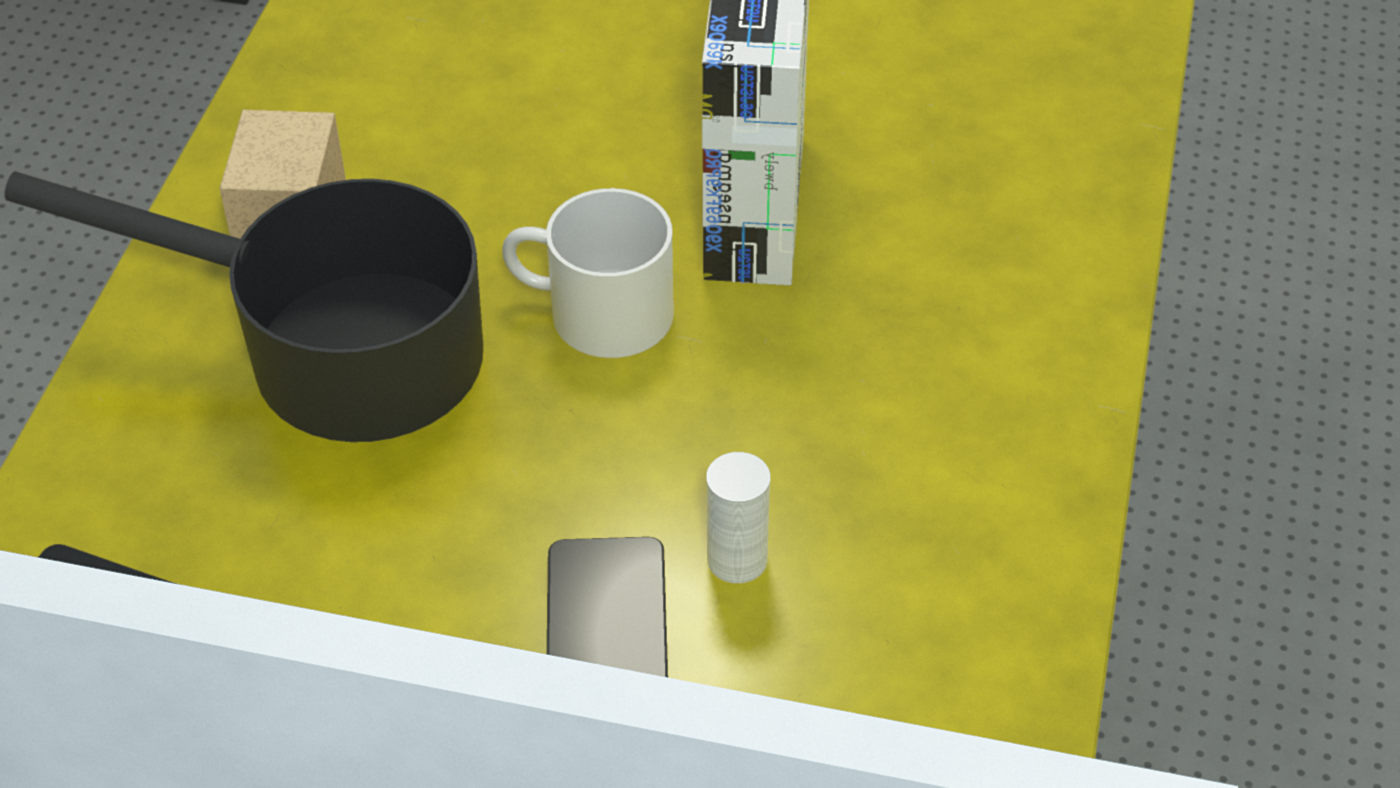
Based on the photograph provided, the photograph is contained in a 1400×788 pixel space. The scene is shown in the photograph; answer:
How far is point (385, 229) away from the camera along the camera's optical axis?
1.611m

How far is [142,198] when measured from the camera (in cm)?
266.6

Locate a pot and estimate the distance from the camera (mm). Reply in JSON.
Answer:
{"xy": [332, 297], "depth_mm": 1628}

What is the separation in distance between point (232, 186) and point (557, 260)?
0.257m

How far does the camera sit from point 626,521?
4.896 feet

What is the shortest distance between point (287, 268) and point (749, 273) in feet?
1.108

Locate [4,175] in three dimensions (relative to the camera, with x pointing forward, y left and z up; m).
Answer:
(2.694, 0.849, 0.267)

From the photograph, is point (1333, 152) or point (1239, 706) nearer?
point (1239, 706)

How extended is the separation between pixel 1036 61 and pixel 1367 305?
0.895 metres

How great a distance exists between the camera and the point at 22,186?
1537 mm

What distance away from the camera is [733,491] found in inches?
55.06

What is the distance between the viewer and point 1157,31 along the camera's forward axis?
1835 mm

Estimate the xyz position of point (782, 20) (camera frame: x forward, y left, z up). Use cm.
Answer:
(151.7, -5.7, 25.7)

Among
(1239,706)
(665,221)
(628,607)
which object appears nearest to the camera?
(628,607)

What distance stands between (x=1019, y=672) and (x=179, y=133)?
1.660 m

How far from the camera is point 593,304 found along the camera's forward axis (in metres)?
1.553

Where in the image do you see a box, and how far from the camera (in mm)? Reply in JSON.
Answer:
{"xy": [752, 137], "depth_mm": 1534}

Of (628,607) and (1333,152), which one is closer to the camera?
(628,607)

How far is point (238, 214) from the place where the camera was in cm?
163.0
